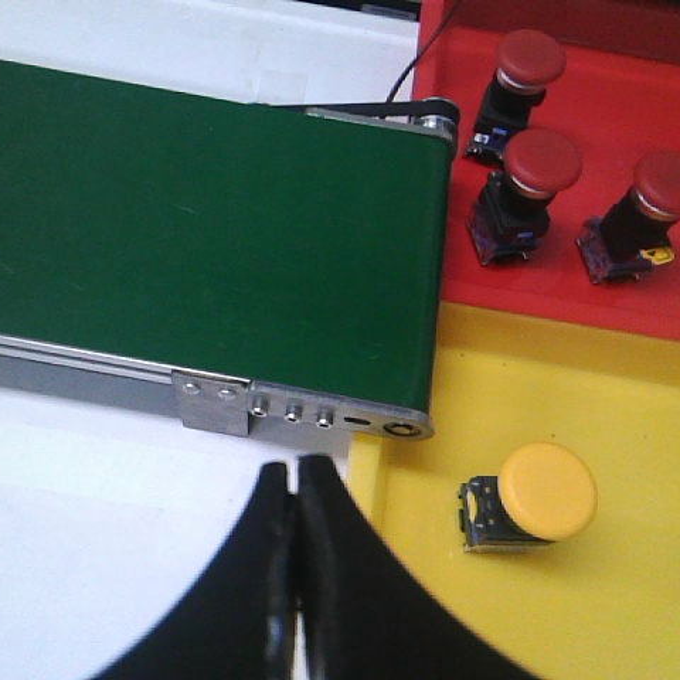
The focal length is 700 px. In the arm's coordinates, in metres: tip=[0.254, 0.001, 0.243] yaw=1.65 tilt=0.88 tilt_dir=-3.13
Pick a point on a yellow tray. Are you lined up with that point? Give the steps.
Yellow tray: pixel (639, 598)
Going straight down, the gripper lands at: (271, 648)
Gap right in the picture: about 0.171 m
Gap up in the picture: about 0.020 m
Picture right, in the arm's axes = (cos(yaw), sin(yaw)) = (cos(1.65), sin(1.65)) = (-0.079, 0.997)
Picture up, in the arm's axes = (-sin(yaw), cos(yaw)) = (-0.997, -0.079)
Move = gap right * picture right + gap up * picture up = 0.171 * (-0.079, 0.997) + 0.020 * (-0.997, -0.079) = (-0.033, 0.169) m
Goal = tip + move = (0.254, 0.001) + (-0.033, 0.169) = (0.221, 0.170) m
Distance to move = sqrt((-0.033)^2 + 0.169^2) = 0.172 m
Lined up (within 0.02 m)? 0.172 >= 0.02, so no
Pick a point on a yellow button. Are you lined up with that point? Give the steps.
Yellow button: pixel (547, 489)
Going straight down, the gripper lands at: (271, 648)
Gap right in the picture: about 0.104 m
Gap up in the picture: about 0.048 m
Picture right, in the arm's axes = (cos(yaw), sin(yaw)) = (cos(1.65), sin(1.65)) = (-0.079, 0.997)
Picture up, in the arm's axes = (-sin(yaw), cos(yaw)) = (-0.997, -0.079)
Move = gap right * picture right + gap up * picture up = 0.104 * (-0.079, 0.997) + 0.048 * (-0.997, -0.079) = (-0.056, 0.100) m
Goal = tip + move = (0.254, 0.001) + (-0.056, 0.100) = (0.198, 0.101) m
Distance to move = sqrt((-0.056)^2 + 0.100^2) = 0.115 m
Lined up (within 0.02 m)? 0.115 >= 0.02, so no
